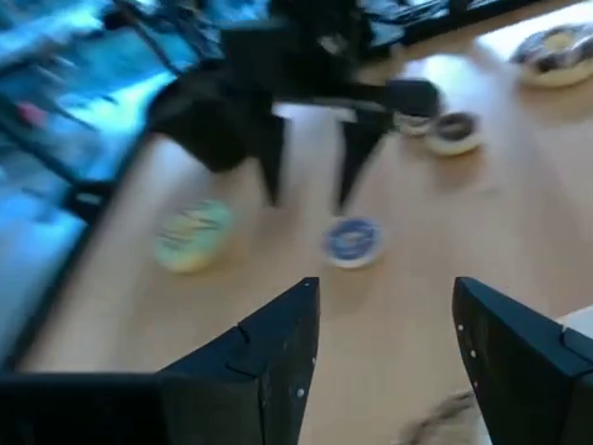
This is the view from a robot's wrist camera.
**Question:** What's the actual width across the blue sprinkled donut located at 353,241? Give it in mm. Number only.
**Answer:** 51

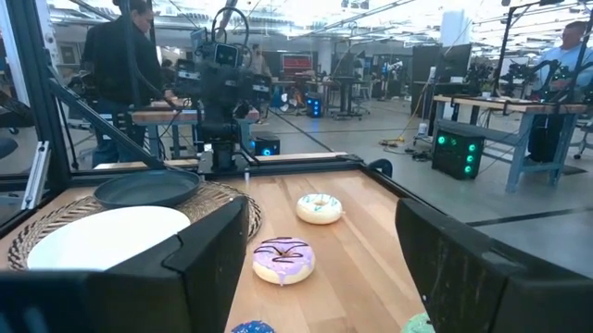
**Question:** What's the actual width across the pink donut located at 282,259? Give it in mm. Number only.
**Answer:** 82

